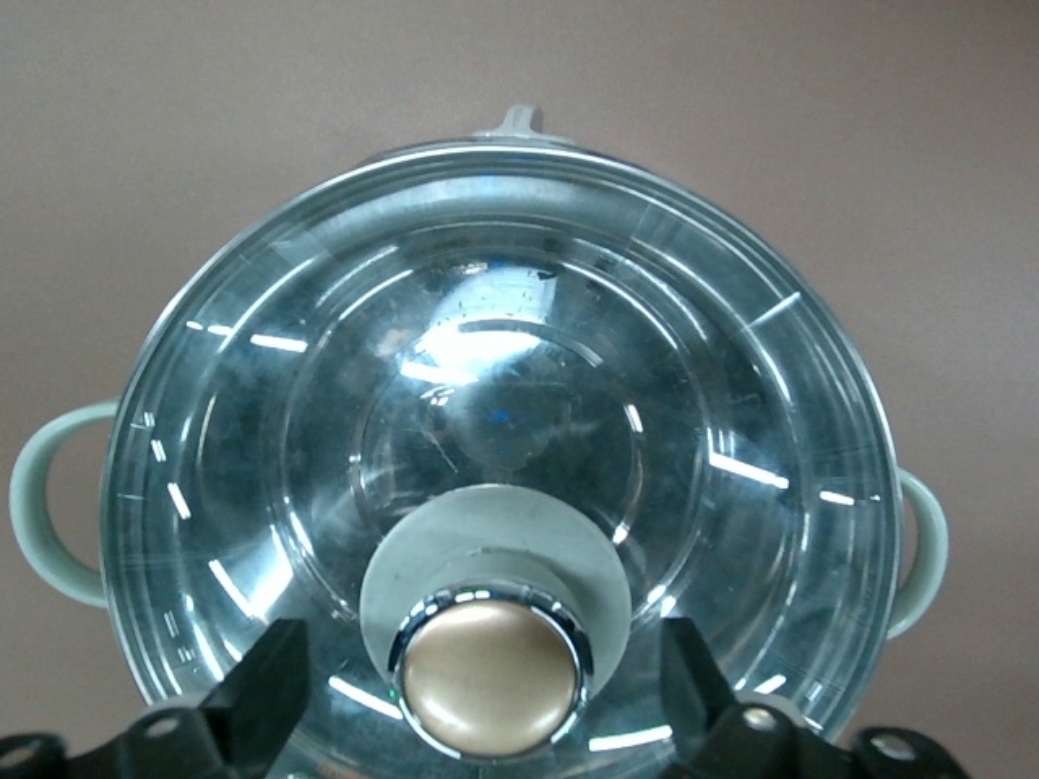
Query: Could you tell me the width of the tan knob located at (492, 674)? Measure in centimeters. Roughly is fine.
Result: roughly 4 centimeters
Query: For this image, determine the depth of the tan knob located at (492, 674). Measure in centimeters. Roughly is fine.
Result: roughly 14 centimeters
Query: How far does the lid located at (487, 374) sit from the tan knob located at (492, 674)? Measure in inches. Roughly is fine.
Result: roughly 4 inches
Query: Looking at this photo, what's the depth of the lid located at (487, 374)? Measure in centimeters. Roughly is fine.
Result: roughly 20 centimeters
